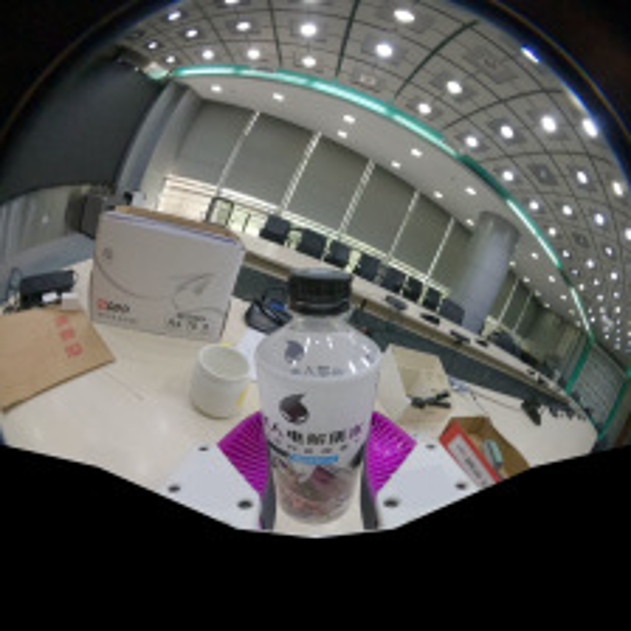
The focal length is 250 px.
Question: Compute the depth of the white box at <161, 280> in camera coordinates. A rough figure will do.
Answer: 0.4 m

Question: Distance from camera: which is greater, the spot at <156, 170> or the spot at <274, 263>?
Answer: The spot at <156, 170>

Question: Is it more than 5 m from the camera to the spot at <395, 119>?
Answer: No

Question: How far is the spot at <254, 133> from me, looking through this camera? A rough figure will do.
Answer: 3.9 m

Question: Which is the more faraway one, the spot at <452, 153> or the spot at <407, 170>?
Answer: The spot at <407, 170>

